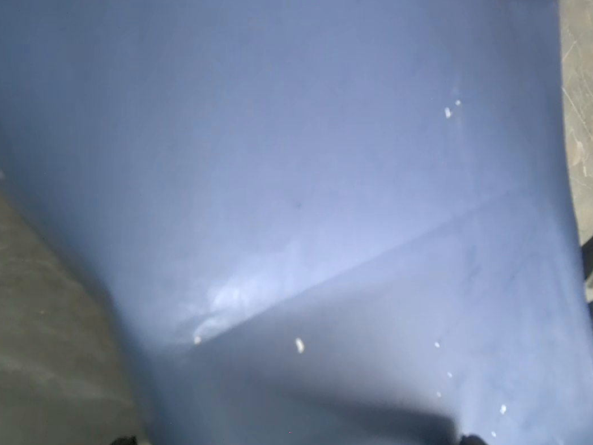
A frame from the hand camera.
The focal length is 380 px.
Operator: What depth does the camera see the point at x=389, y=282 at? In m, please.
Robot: roughly 0.069 meters
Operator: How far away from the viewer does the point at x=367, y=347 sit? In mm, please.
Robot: roughly 69 millimeters
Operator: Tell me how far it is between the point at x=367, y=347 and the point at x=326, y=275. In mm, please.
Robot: roughly 17 millimeters
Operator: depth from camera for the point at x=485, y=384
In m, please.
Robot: roughly 0.086 meters
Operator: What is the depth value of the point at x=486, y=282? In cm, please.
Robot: roughly 8.4 centimeters
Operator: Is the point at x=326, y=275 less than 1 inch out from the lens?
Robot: no
